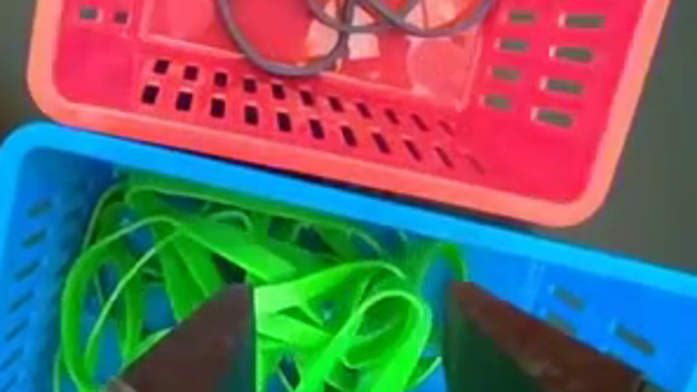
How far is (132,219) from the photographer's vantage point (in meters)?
0.185

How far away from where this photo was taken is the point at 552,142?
0.169 metres

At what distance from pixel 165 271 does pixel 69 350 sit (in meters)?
0.030

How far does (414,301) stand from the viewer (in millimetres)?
186

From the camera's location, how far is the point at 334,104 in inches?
7.48

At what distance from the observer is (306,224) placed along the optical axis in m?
0.190

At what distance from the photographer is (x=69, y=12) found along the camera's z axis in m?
0.136

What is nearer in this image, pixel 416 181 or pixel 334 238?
pixel 416 181

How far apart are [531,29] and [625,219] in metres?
0.071

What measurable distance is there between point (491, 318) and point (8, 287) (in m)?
0.100

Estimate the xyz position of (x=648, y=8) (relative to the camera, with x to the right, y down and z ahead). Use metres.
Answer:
(0.057, -0.036, 0.152)

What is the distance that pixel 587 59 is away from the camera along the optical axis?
0.564 feet

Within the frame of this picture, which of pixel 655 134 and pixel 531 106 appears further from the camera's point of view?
pixel 655 134

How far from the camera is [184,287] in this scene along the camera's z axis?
182mm

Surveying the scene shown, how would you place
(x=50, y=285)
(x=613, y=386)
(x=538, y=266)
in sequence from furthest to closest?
(x=538, y=266) > (x=50, y=285) > (x=613, y=386)

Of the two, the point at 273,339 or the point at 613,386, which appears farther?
the point at 273,339

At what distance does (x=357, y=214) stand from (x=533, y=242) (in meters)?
0.037

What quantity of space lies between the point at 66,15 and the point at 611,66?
10.6 cm

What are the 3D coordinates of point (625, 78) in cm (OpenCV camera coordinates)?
(5.3, -2.3, 15.4)

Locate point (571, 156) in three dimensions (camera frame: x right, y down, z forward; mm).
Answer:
(45, -8, 163)

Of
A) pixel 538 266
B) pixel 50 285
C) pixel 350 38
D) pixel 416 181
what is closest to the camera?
pixel 416 181

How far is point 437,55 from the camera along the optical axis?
0.199 m

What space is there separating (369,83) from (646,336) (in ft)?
0.292
